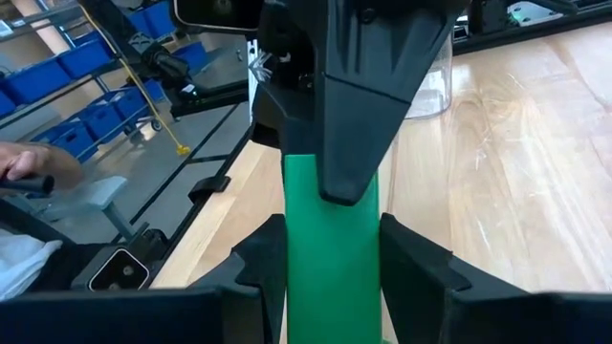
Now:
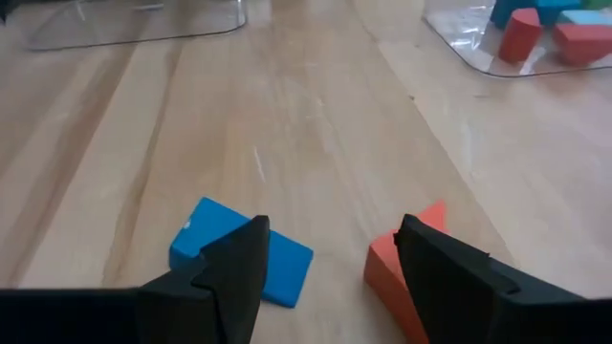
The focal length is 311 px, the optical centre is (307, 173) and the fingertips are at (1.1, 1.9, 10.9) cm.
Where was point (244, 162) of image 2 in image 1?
[470, 234]
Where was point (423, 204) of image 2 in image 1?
out of view
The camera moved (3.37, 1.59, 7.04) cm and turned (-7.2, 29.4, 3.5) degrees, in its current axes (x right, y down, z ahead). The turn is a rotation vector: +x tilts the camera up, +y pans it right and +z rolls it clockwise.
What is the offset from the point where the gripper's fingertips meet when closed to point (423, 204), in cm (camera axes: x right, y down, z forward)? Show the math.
Same point in image 1: out of view, so can't triangulate
Estimated depth ≈ 16.9 cm
Right of the camera = (x − centre x) × depth / focal length = (423 − 307) × 16.9 / 311 = 6.3 cm
Down from the camera = (y − centre y) × depth / focal length = (204 − 173) × 16.9 / 311 = 1.7 cm
Offset = (right, down, depth) − fingertips = (6.3, 1.7, 16.9) − (1.1, 1.9, 10.9) = (5.2, -0.2, 6.0) cm
Would closing now pinch that exact spot? no
